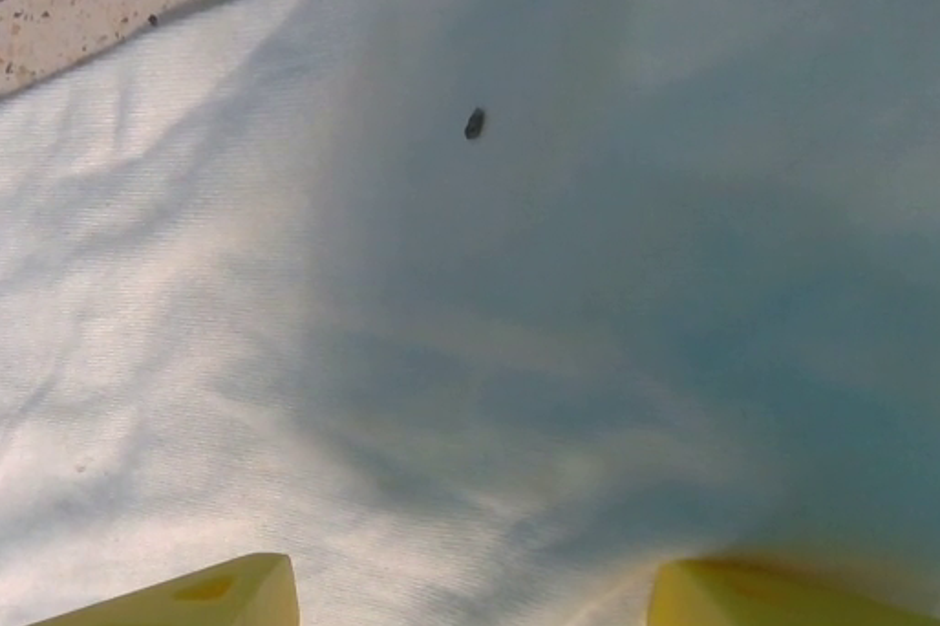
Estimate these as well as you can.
How distant is the white cloth at column 520, row 334 from the gripper fingertips?
3.4 cm
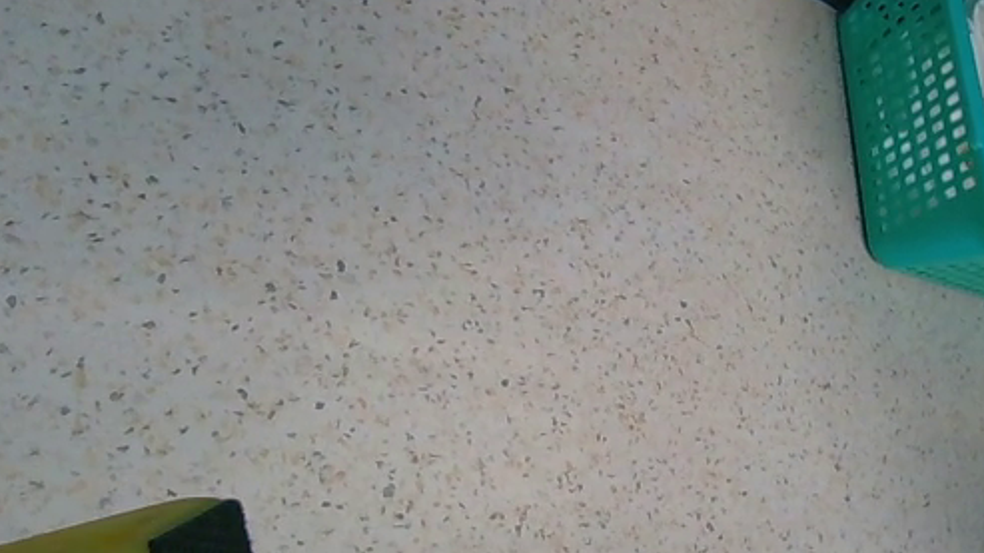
How distant is the basket at column 931, row 150 from the gripper fingertips?
41.1 cm
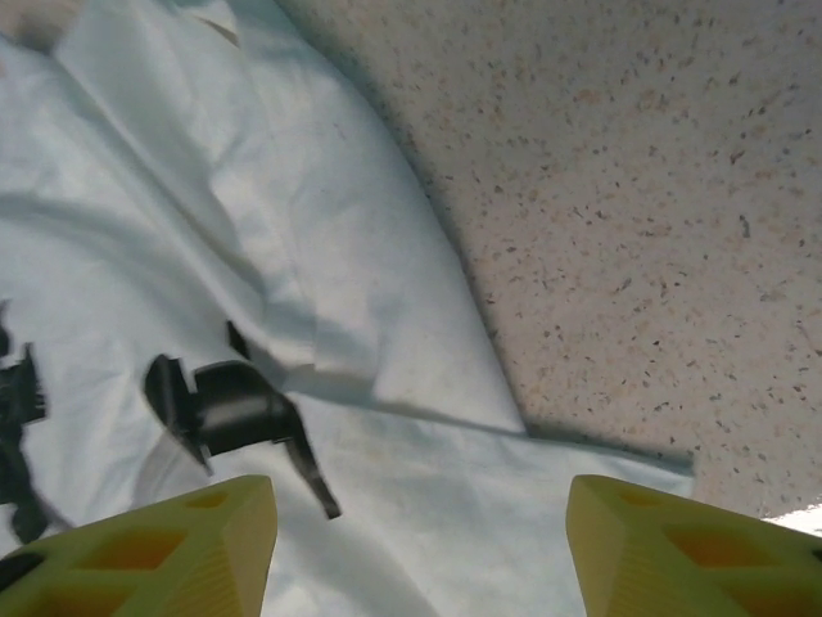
How distant is the white cloth at column 385, row 514 from the gripper fingertips?
14.4 cm
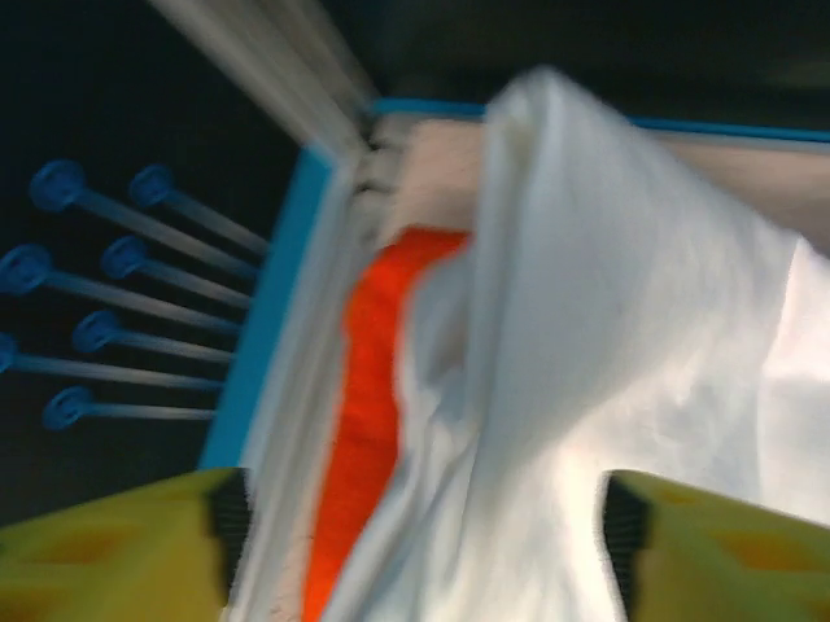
How distant is the plain orange-red cloth t-shirt at column 376, row 389 from the gripper fingertips?
15.4 cm
